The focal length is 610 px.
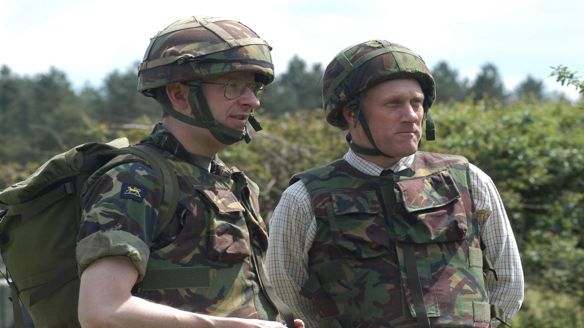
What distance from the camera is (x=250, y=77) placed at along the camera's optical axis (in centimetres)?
274

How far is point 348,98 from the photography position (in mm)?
3307

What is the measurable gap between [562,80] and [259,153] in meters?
4.19

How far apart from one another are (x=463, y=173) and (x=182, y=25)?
1609mm

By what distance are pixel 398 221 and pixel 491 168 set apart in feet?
16.7

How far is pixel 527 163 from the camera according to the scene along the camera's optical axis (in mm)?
7723

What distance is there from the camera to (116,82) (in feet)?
141

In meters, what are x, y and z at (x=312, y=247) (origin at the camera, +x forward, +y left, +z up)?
(3.13, -0.10, -0.43)

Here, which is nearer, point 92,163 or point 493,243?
point 92,163

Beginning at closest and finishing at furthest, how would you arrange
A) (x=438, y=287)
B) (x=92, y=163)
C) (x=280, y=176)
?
1. (x=92, y=163)
2. (x=438, y=287)
3. (x=280, y=176)

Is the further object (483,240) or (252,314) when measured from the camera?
(483,240)

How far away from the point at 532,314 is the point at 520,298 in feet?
18.5

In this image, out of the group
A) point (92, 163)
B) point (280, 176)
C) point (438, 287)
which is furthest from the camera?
point (280, 176)

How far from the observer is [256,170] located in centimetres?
733

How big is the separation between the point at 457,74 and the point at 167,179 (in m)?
61.5

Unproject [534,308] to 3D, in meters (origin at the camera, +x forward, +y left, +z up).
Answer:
(8.66, -3.44, -2.04)

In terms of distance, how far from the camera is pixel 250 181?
292cm

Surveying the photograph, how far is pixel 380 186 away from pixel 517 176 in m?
5.14

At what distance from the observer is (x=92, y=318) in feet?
6.57

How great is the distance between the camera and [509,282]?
317 cm

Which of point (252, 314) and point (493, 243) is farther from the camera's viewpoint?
point (493, 243)

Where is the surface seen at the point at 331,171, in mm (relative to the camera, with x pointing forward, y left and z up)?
(3260, -212, -40)

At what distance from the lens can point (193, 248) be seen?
2355mm
